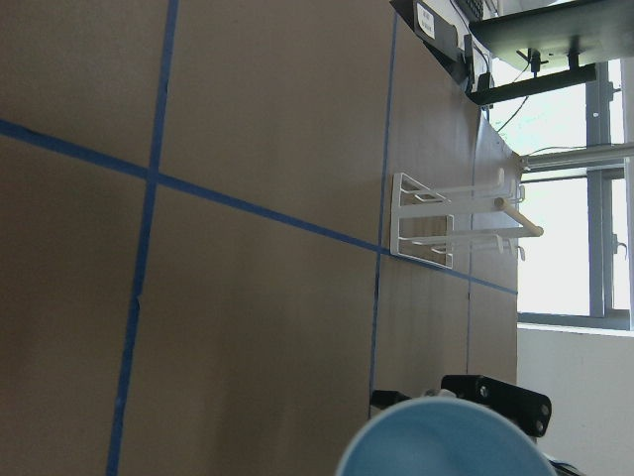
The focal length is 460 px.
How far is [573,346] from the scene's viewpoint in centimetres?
222.1

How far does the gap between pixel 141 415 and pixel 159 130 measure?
0.243m

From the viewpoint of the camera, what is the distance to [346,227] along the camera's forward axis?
2.081 feet

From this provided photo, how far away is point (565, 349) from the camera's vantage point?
7.346 ft

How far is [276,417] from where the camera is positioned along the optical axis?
51.4cm

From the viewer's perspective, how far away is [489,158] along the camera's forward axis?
1158mm

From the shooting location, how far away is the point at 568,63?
1.115 meters

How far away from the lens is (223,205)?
460 millimetres

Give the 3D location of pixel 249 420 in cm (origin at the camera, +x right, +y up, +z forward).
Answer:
(-7.1, -18.7, 48.0)

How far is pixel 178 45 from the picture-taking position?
421mm

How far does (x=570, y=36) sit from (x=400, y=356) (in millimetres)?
787

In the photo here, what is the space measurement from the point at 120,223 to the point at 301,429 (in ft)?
1.070

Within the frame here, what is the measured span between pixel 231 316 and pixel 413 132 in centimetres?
50.6

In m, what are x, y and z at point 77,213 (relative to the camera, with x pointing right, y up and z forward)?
(-0.180, 0.020, 0.346)

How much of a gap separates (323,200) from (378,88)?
236mm

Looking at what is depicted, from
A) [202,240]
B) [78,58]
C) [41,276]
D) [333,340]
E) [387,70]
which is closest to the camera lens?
[41,276]

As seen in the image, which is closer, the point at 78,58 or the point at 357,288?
the point at 78,58

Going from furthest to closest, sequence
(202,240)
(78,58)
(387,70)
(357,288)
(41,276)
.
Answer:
(387,70)
(357,288)
(202,240)
(78,58)
(41,276)

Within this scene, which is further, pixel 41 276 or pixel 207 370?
pixel 207 370

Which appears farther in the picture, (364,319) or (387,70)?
(387,70)

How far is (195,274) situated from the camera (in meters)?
0.430

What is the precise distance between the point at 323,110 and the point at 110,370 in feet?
1.305

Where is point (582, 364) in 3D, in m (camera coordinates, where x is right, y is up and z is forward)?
(1.262, -0.588, 2.185)
